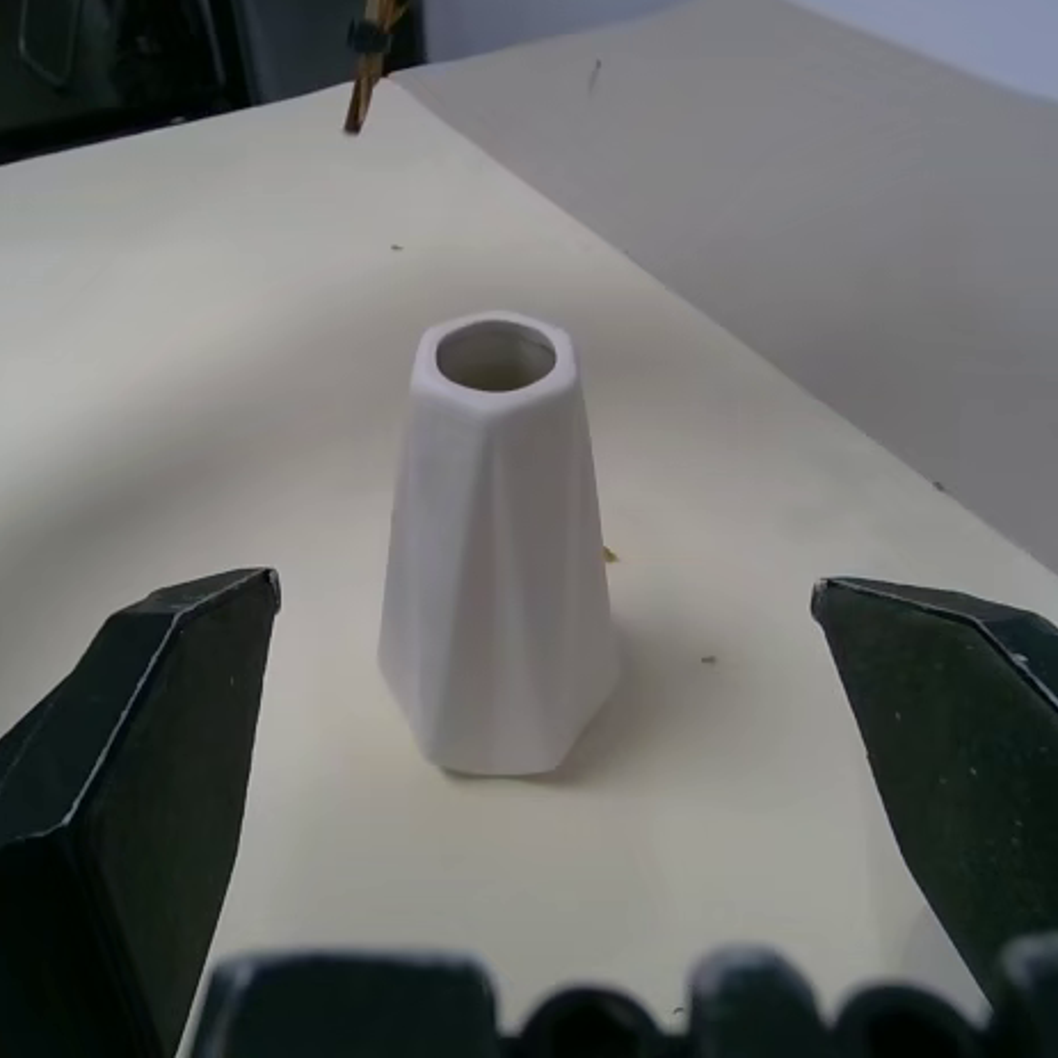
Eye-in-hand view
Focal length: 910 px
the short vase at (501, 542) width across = 61 mm.
